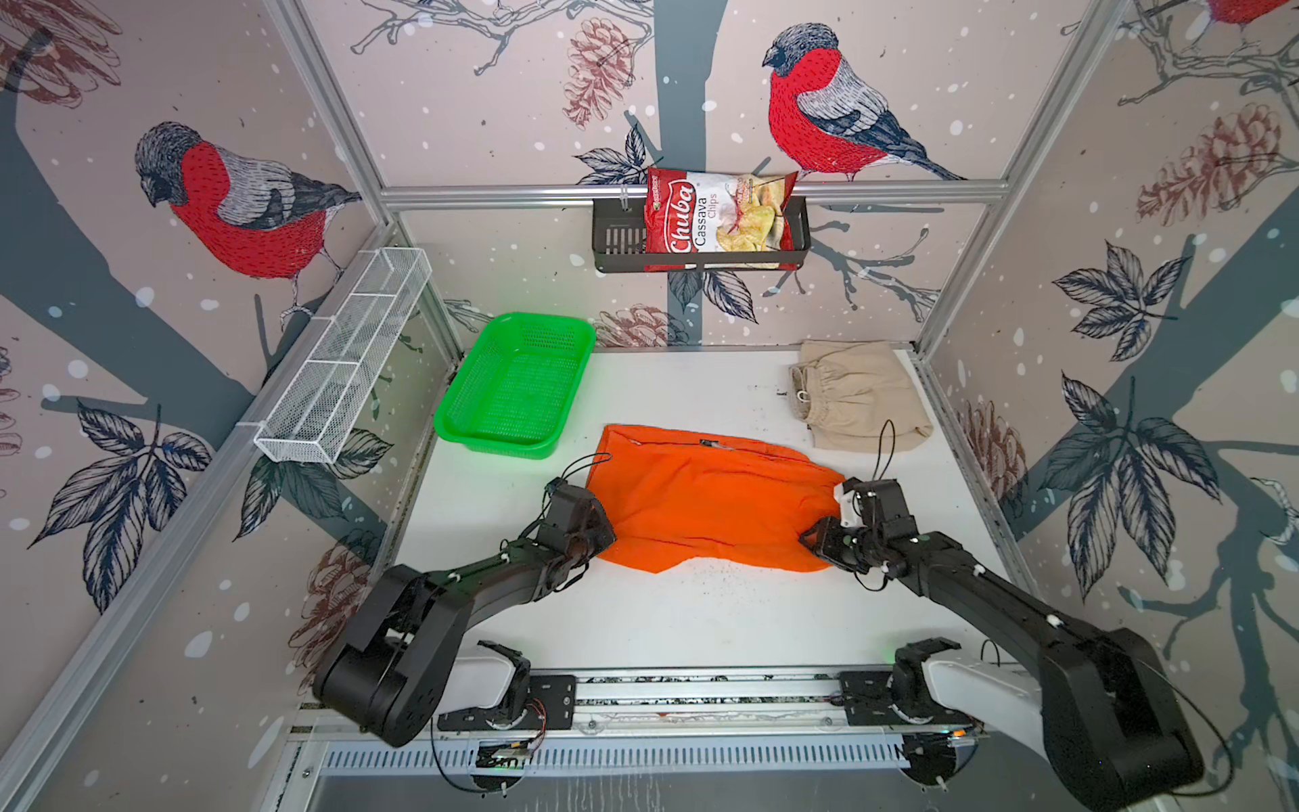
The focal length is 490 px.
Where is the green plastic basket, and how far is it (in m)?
(516, 393), 1.150 m
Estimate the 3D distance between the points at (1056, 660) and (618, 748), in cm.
57.7
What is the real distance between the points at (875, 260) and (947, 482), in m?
0.497
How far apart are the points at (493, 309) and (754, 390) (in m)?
0.652
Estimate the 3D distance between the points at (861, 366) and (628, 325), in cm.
57.0
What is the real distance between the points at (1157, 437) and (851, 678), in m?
0.549
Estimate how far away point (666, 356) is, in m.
1.260
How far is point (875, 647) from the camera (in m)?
0.810
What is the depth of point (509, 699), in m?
0.655
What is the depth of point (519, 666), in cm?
65.3
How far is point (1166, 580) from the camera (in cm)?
67.1
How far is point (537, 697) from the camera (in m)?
0.746
